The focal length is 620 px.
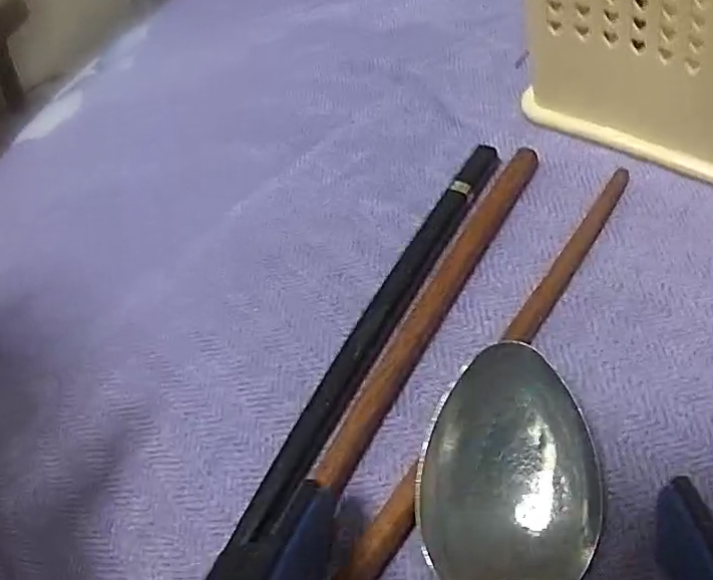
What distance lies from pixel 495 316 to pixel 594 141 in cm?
7.6

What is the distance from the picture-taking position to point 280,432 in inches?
5.74

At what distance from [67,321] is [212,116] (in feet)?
0.34

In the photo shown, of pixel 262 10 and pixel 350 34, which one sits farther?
pixel 262 10

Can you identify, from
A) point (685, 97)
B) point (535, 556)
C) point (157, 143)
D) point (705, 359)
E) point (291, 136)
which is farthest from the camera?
point (157, 143)

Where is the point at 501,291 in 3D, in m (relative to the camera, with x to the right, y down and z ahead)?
(0.037, 0.000, 0.156)

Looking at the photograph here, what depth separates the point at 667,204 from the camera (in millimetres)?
162

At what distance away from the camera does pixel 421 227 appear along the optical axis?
17.3 centimetres

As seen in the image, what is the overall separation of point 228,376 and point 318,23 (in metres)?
0.20

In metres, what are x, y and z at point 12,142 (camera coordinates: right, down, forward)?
(-0.195, -0.082, 0.299)

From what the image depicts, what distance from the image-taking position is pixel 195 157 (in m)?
0.23

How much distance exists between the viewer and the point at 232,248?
19.1 cm

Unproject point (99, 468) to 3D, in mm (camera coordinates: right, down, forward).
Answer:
(-72, 46, 153)

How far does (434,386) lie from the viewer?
143mm

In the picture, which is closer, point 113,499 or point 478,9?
point 113,499

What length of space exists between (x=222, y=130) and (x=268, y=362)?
11.7 centimetres

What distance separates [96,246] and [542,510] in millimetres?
178

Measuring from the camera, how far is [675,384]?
12.7 centimetres

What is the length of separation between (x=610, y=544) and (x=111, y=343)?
0.15 m

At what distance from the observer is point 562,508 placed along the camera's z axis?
107 mm

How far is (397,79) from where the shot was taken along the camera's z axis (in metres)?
0.23

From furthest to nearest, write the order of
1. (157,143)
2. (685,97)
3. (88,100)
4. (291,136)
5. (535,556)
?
(88,100), (157,143), (291,136), (685,97), (535,556)

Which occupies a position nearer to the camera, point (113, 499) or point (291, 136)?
point (113, 499)
